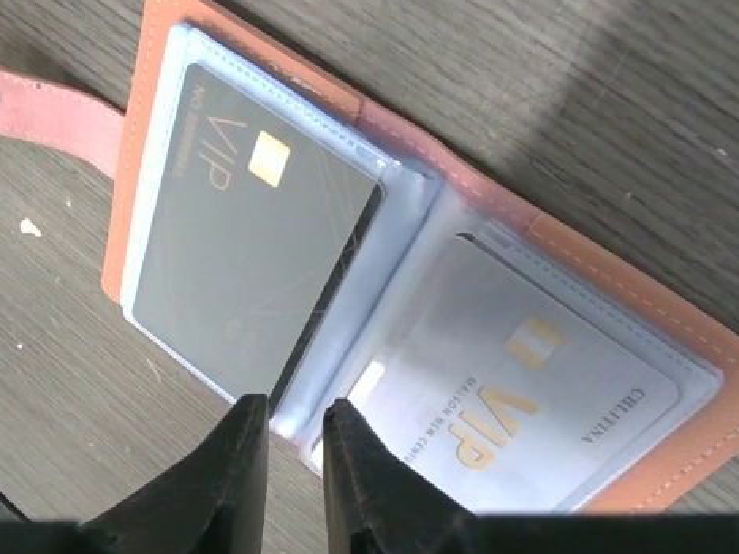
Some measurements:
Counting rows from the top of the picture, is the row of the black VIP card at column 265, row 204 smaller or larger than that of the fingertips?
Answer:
smaller
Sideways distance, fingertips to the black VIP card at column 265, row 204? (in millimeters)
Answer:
6 millimetres to the left
